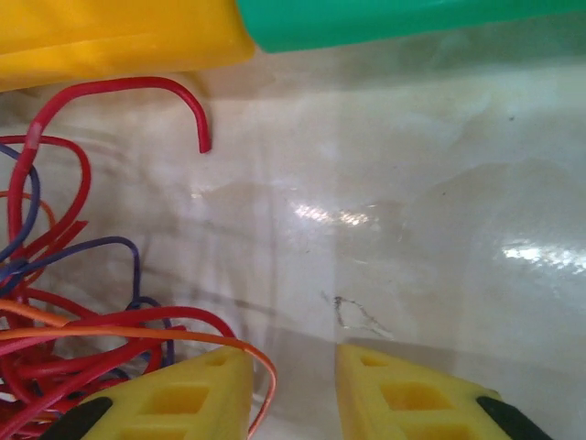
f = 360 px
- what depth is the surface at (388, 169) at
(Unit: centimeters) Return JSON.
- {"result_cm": 8.9}
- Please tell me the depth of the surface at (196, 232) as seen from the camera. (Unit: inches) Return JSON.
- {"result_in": 4.3}
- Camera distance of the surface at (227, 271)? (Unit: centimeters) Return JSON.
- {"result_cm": 10.5}
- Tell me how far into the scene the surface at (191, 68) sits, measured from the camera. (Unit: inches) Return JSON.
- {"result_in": 3.2}
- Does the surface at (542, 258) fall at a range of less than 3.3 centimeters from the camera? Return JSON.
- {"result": false}
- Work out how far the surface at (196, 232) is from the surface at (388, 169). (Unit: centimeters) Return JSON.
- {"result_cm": 5.8}
